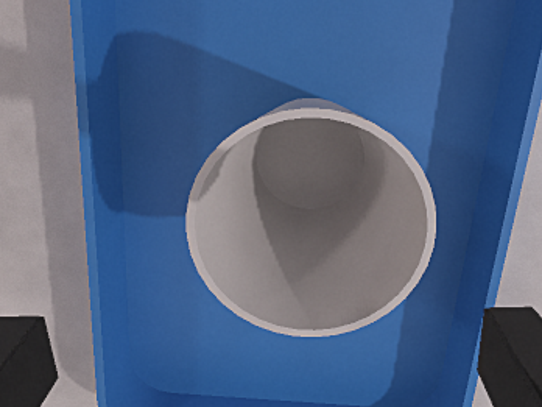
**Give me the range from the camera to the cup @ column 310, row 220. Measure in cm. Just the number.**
25.4

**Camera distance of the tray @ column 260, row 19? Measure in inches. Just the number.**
9.2

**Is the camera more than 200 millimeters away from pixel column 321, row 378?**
yes

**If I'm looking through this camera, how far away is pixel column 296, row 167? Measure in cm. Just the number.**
25.5

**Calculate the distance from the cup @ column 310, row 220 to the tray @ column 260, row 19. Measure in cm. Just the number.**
10.0

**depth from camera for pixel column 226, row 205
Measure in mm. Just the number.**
211

